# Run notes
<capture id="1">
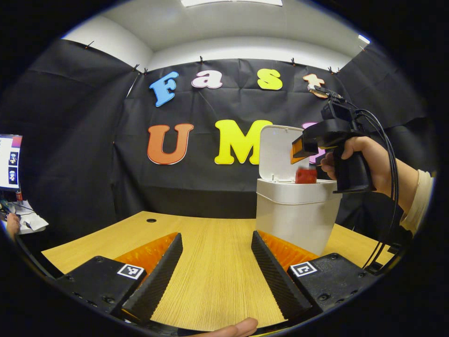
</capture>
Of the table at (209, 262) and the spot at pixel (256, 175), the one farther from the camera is the spot at pixel (256, 175).
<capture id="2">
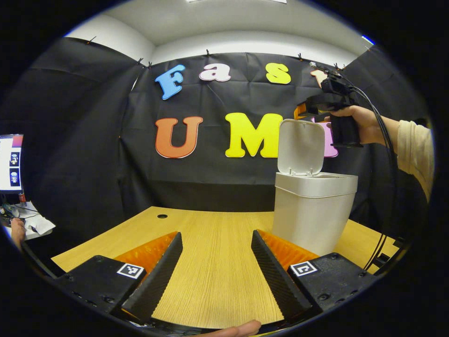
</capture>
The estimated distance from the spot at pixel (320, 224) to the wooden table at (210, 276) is 27.8cm.
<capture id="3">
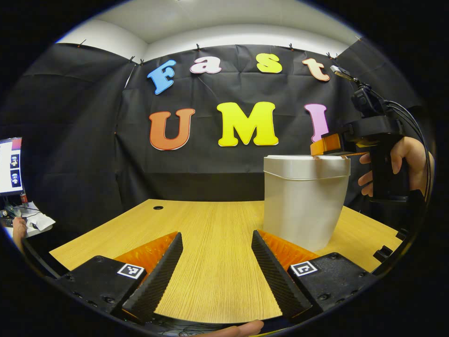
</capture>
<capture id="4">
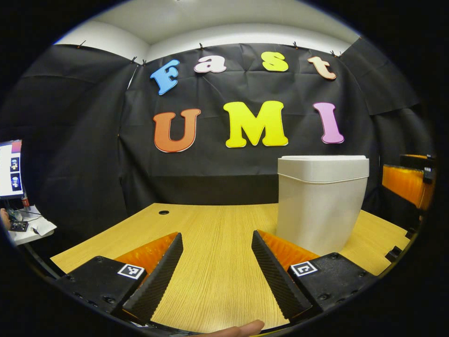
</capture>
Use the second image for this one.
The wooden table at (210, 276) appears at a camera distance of 25.6cm.
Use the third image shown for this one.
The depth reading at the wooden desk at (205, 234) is 42.3cm.
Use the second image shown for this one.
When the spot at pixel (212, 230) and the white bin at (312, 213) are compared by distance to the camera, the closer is the white bin at (312, 213).
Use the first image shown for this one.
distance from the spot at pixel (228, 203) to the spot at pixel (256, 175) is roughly 21.3cm
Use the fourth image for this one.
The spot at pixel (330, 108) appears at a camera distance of 63.3cm.
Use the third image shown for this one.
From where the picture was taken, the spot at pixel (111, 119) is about 69.5cm away.
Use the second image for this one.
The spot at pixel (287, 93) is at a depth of 78.2cm.
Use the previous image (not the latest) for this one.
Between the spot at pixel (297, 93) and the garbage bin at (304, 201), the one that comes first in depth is the garbage bin at (304, 201).
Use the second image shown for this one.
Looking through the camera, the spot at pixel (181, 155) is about 77.7cm away.
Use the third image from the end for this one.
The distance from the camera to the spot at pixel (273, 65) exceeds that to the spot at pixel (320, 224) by 51.5cm.
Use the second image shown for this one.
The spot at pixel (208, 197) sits 75.2cm from the camera.
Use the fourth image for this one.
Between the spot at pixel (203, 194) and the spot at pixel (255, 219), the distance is 31.5cm.
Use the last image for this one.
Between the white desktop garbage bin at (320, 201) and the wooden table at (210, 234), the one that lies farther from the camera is the wooden table.
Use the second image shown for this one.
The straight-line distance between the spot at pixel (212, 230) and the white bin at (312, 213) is 38.1cm.
